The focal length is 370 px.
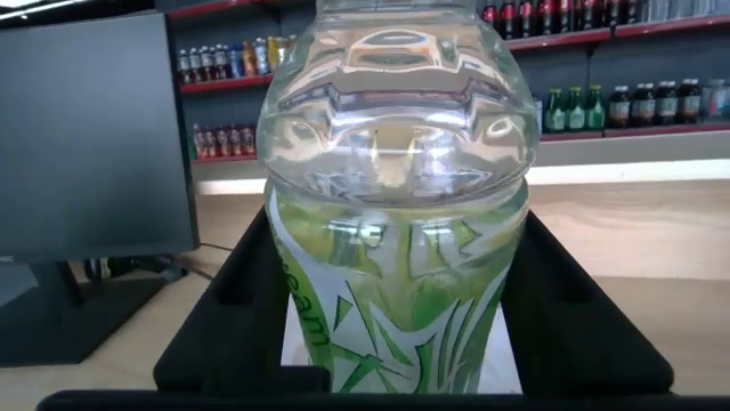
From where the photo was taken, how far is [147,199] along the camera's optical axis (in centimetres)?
45.0

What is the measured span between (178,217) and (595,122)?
1.682 m

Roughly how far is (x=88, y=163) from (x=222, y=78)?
1.558m

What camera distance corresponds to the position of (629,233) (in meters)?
0.470

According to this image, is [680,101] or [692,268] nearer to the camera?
[692,268]

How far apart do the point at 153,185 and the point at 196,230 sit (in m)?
0.073

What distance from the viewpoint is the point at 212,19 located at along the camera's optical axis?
1.907 metres

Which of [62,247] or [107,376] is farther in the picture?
[62,247]

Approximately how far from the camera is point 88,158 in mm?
455

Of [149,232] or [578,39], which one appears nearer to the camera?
[149,232]

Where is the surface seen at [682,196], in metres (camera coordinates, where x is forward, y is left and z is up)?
(0.438, -0.377, 0.011)

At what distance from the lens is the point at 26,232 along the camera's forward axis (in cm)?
47.5

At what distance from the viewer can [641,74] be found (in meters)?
1.620

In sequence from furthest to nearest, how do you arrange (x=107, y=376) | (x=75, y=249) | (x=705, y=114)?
(x=705, y=114)
(x=75, y=249)
(x=107, y=376)

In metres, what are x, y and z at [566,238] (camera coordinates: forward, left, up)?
(0.494, -0.270, -0.043)

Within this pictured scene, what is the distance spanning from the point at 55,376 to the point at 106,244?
5.99 inches

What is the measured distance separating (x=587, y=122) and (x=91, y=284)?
5.793 feet

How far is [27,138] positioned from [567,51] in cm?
187.0

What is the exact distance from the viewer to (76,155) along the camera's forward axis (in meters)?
0.456

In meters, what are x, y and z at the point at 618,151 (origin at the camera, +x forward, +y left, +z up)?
(0.417, -0.287, 0.062)

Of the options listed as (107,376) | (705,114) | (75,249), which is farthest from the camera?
(705,114)

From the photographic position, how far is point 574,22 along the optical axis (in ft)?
4.981

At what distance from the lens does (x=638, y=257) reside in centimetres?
47.7
